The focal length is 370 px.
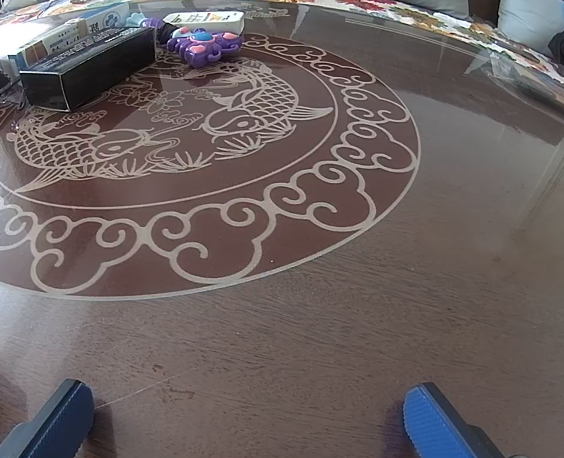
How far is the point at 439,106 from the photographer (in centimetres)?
26.7

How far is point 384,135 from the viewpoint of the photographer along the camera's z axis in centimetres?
22.2

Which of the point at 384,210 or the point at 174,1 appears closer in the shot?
the point at 384,210

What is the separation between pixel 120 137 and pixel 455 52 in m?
0.417

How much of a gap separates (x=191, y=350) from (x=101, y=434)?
1.70 inches

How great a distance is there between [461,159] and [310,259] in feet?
0.450

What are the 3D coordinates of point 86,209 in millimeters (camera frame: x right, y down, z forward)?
(-94, -12, 161)

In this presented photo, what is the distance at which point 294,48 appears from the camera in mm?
324

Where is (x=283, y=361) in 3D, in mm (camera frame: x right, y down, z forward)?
(1, 44, 119)

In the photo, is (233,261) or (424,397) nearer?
(424,397)

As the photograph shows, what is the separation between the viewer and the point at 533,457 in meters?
0.096

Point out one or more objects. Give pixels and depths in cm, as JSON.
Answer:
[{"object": "blue-and-white carton", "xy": [49, 43], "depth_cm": 25.9}, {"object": "white carton", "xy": [205, 22], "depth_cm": 32.7}, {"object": "black box", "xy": [88, 69], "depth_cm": 22.2}]

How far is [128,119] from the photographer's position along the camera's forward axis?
21.9 centimetres

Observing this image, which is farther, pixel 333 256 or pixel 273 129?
pixel 273 129

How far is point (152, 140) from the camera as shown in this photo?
7.92 inches

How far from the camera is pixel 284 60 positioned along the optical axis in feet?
0.974

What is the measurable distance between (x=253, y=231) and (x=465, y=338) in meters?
0.099

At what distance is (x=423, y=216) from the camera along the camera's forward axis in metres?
0.174
